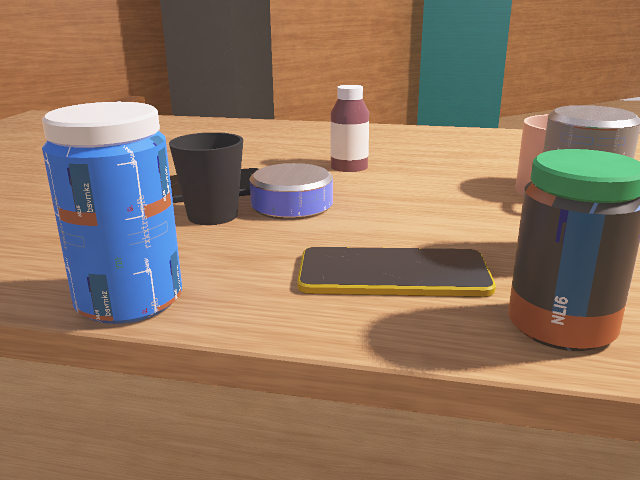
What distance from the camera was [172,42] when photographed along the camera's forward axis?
244.3 centimetres

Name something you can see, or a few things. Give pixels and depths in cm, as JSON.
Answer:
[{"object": "cup", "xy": [209, 175], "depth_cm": 55.8}, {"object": "jar", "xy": [576, 248], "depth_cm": 35.2}]

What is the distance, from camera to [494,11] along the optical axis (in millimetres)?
3186

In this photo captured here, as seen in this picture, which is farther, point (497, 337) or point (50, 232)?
point (50, 232)

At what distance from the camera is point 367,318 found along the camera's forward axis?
423mm

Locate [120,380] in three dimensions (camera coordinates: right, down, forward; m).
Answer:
(-0.474, 0.334, 1.438)

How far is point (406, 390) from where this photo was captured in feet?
1.213

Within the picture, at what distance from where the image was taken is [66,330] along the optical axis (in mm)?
412

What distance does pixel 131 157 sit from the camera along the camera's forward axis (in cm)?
37.6

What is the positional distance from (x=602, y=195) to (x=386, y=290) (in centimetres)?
16.7

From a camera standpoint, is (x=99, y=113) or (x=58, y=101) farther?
(x=58, y=101)

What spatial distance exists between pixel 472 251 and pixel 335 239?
122mm

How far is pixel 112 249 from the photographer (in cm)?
39.1

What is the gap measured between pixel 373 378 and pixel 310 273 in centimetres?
12.1

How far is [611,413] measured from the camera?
0.346 m

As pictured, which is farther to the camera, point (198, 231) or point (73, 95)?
point (73, 95)

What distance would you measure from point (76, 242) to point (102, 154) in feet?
0.210

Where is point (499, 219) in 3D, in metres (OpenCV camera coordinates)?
(0.175, -0.020, 0.592)
